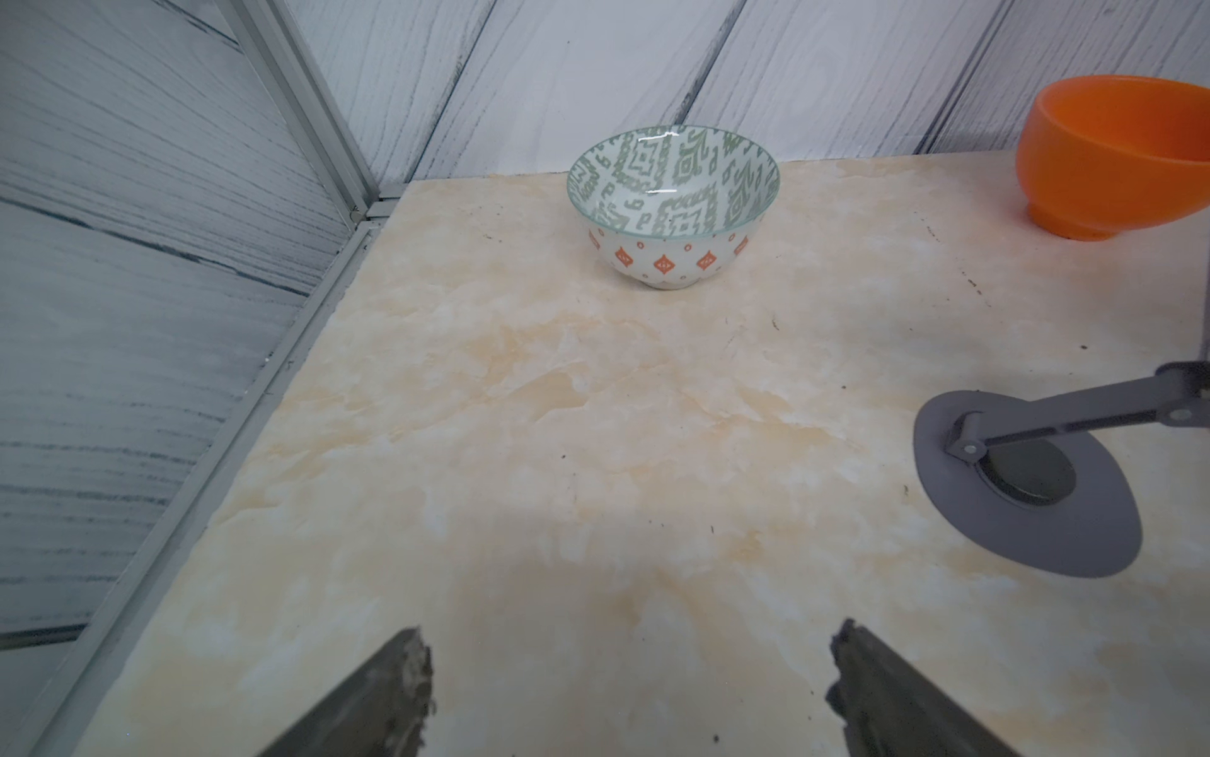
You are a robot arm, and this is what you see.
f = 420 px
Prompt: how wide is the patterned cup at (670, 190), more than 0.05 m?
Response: Yes

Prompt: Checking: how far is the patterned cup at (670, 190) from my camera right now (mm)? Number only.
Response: 301

